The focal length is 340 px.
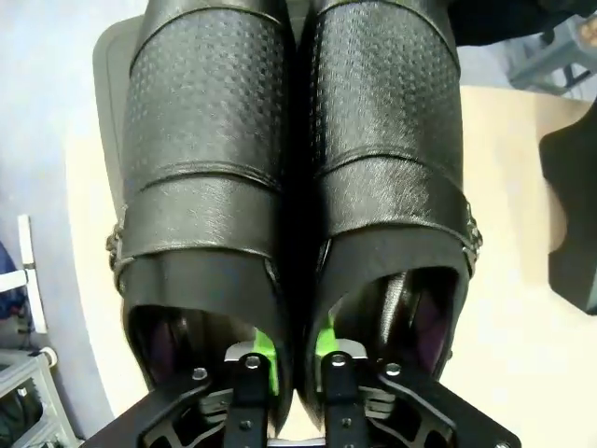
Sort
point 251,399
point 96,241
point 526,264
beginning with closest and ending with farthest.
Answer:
1. point 251,399
2. point 96,241
3. point 526,264

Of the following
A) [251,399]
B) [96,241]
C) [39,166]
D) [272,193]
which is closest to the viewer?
[251,399]

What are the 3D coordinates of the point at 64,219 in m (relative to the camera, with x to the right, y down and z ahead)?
(-0.882, -0.036, 1.070)

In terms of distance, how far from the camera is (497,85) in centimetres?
114.0

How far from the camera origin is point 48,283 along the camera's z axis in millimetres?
1087

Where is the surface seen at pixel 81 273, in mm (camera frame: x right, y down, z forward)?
(-203, 42, 271)

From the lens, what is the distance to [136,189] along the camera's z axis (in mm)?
104

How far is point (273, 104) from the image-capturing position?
4.50 inches

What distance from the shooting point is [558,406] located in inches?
11.95

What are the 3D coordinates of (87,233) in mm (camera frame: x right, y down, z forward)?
(-194, 4, 270)

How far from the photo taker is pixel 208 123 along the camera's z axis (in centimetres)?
10.3

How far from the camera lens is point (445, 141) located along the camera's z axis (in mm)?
110

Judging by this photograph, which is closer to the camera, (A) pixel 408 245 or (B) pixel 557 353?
(A) pixel 408 245

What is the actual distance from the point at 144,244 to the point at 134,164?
0.103 ft

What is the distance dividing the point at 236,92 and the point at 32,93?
1506mm

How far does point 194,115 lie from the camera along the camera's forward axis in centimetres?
10.3

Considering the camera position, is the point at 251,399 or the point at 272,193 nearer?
the point at 251,399

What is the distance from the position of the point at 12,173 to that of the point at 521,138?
63.48 inches

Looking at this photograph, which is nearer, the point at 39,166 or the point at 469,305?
the point at 469,305

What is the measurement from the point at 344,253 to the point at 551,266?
32.3cm

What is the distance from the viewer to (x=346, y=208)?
4.07 inches

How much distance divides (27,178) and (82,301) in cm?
120.5
